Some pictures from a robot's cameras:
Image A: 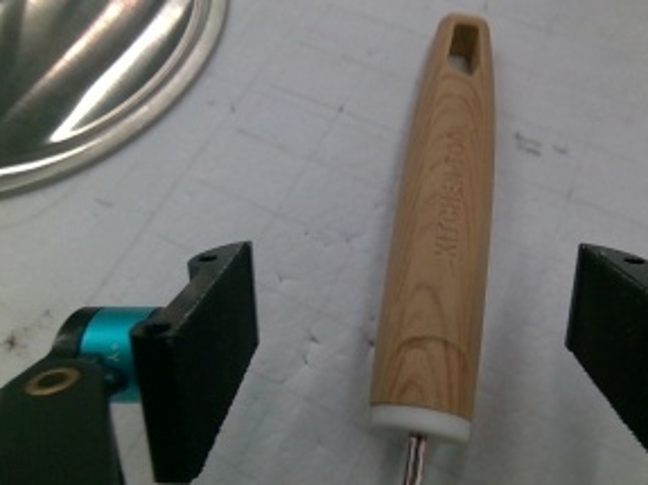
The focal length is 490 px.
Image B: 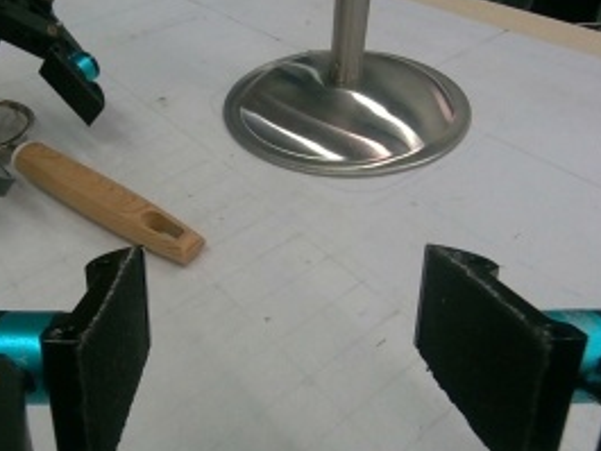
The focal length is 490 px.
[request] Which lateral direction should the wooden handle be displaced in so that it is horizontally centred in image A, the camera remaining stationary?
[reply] left
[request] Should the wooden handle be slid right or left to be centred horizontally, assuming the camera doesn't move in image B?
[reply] right
